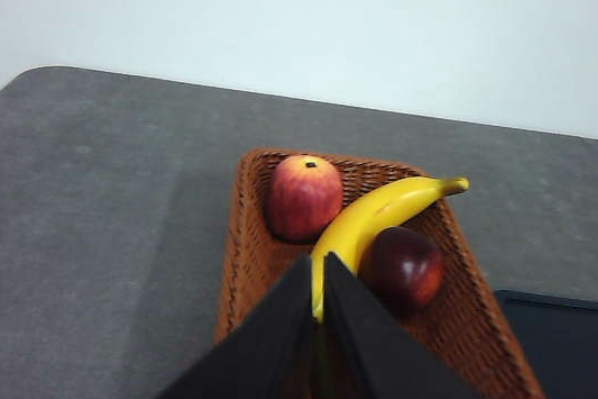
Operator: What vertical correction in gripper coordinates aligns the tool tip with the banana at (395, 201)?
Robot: Down by 13.5cm.
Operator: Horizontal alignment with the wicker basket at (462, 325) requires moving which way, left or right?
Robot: Right.
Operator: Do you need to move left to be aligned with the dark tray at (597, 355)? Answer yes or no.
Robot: No.
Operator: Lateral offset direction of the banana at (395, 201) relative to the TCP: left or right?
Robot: Right.
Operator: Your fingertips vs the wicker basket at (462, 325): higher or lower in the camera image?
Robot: Higher.
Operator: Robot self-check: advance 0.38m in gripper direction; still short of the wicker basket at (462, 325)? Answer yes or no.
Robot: No.
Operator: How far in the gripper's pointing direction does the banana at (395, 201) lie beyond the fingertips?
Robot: Approximately 30.3cm.
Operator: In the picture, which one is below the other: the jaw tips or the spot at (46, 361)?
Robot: The spot at (46, 361).
